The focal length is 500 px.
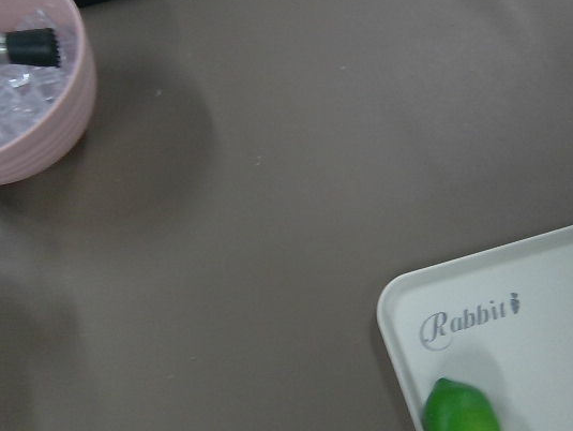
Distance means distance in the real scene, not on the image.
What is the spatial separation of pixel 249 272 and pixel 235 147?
119mm

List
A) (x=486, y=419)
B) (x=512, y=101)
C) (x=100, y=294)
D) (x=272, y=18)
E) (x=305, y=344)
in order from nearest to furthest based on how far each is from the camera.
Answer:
1. (x=486, y=419)
2. (x=305, y=344)
3. (x=100, y=294)
4. (x=512, y=101)
5. (x=272, y=18)

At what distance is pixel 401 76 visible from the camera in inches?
18.69

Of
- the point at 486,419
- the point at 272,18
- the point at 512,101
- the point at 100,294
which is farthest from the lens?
the point at 272,18

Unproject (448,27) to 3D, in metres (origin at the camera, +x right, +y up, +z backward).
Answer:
(0.162, 0.188, -0.493)

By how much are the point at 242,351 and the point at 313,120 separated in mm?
215

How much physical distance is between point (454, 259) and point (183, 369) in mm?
231

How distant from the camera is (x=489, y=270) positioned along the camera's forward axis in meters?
0.40

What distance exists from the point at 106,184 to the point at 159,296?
11.6 centimetres

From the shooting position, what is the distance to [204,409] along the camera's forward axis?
376 millimetres

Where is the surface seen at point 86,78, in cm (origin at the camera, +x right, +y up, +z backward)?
(-15.8, 10.8, -40.1)

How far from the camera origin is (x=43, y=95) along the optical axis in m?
0.42

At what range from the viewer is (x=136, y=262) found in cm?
42.3

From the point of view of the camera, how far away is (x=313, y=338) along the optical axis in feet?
1.28

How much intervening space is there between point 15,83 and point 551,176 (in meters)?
0.47

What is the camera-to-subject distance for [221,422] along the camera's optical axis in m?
0.37

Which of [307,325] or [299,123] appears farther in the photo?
[299,123]

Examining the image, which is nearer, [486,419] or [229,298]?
[486,419]

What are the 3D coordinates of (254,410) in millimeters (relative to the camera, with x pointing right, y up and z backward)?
(-24, -146, -373)

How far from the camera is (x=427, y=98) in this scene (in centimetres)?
46.4

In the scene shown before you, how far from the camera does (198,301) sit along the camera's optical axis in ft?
1.33

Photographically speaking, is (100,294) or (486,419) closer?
(486,419)

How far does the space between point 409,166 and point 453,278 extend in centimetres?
10.6
